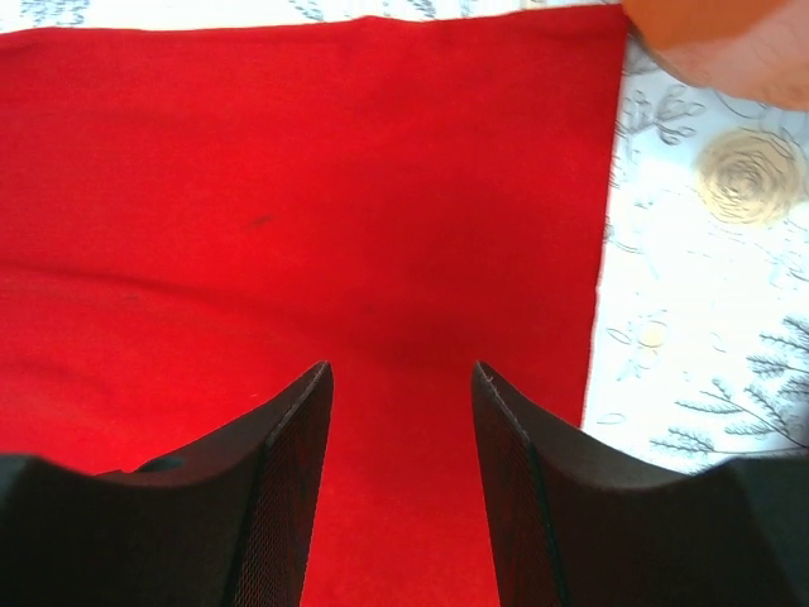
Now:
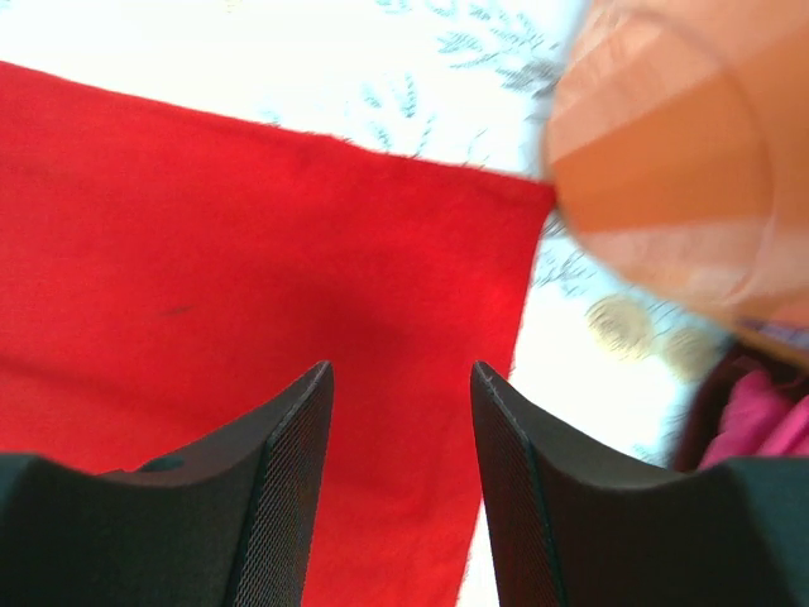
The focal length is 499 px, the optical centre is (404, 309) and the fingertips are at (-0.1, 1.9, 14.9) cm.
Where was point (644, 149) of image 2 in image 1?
out of view
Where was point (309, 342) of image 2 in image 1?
[381, 237]
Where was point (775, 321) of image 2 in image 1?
out of view
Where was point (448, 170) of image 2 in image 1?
[498, 21]
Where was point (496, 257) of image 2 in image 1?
[568, 109]
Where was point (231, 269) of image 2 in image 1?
[299, 175]
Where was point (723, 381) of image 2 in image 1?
out of view
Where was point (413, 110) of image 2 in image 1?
out of view
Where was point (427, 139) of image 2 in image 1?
out of view
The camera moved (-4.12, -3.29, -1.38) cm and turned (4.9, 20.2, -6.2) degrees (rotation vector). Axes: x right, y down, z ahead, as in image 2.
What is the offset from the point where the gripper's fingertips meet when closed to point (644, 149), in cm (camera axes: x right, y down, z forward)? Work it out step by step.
In image 1: out of view, so can't triangulate
Depth ≈ 13.7 cm
Right of the camera = (x - centre x) * depth / focal length = (644 - 404) * 13.7 / 499 = 6.6 cm
Down from the camera = (y - centre y) * depth / focal length = (149 - 309) * 13.7 / 499 = -4.4 cm
Offset = (right, down, depth) - fingertips = (6.6, -4.4, 13.7) - (-0.1, 1.9, 14.9) = (6.7, -6.3, -1.2) cm
Would closing now pinch that exact spot? no
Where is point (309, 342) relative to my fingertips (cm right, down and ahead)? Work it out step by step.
In image 1: (381, 237)
Lens distortion: small
Without the rotation = (381, 237) rotated by (-4.9, -20.2, 6.2) degrees = (202, 264)
Disparity in x = 202 - 309 = -107 px
Pixels from centre = 202 - 404 = -202 px
Depth = (focal length * move right - pixels from centre * move ahead) / disparity = (499 * (-4.12) - (-202) * (-1.38)) / (-107) = (-2055.88 - 278.76) / (-107) = -2334.64 / (-107) = 21.8 cm
Right of the camera = (x - centre x) * depth / focal length = (309 - 404) * 21.8 / 499 = -4.2 cm
Down from the camera = (y - centre y) * depth / focal length = (342 - 309) * 21.8 / 499 = 1.4 cm
Offset = (right, down, depth) - fingertips = (-4.2, 1.4, 21.8) - (-0.1, 1.9, 14.9) = (-4.1, -0.5, 6.9) cm
Would closing now pinch that exact spot? no
